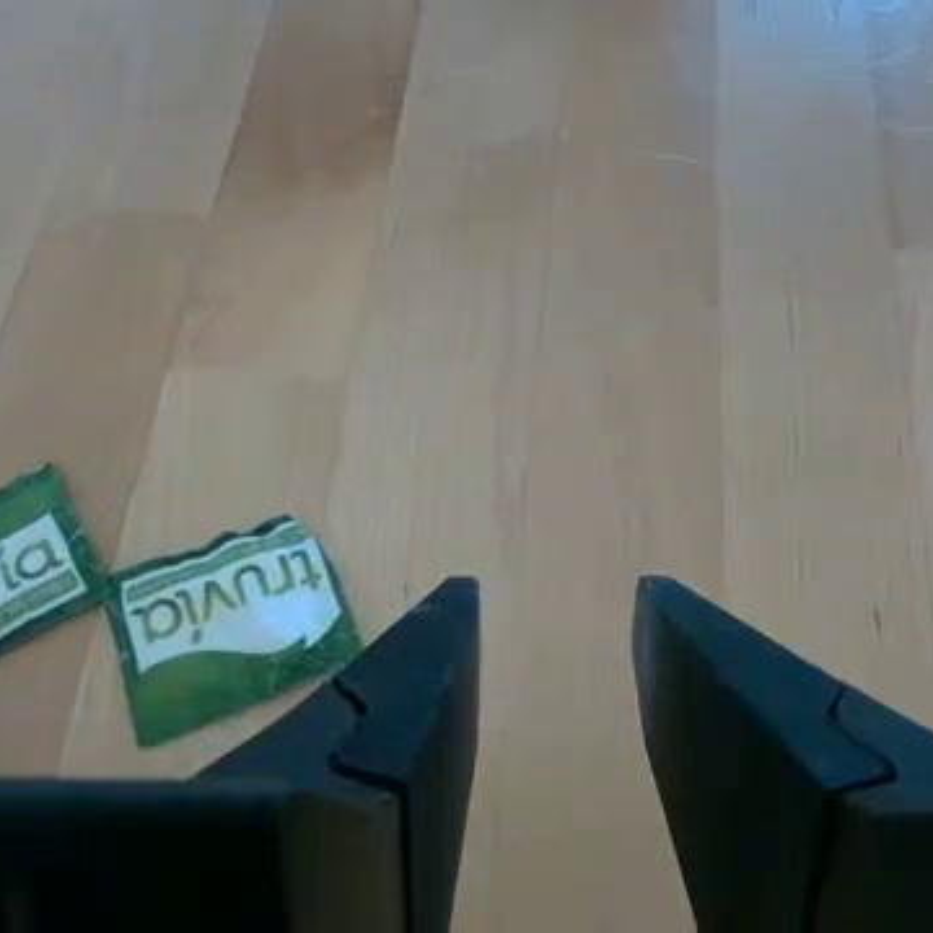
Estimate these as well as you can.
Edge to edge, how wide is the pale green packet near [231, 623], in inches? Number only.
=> 1.9
